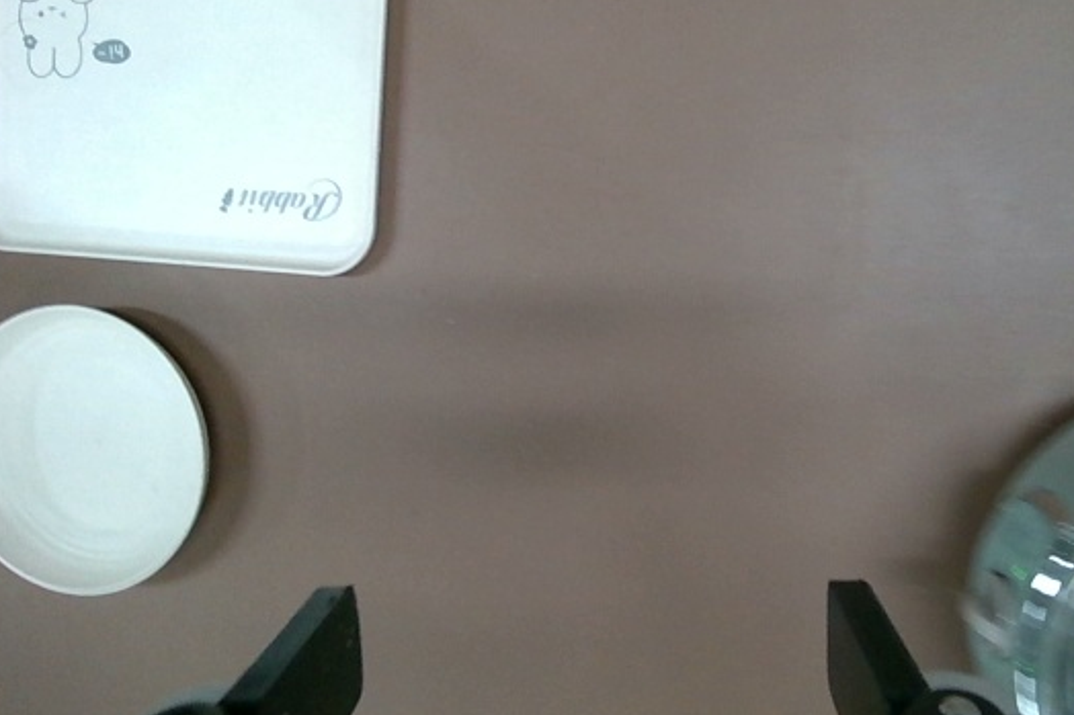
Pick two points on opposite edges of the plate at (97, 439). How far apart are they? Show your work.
True size ≈ 19.9 cm
Opposite edges: (96, 310), (96, 593)
Size in the image = 593 - 310 = 283 px
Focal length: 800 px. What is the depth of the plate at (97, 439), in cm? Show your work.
Depth = focal length × true size / size in the image = 800 × 19.9 / 283 = 56.3 cm
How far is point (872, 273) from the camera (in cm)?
47.0
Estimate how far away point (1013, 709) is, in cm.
38.5
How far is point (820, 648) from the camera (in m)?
0.489
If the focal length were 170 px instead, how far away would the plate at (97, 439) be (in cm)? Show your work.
Depth = focal length × true size / size in the image = 170 × 19.9 / 283 = 12.0 cm
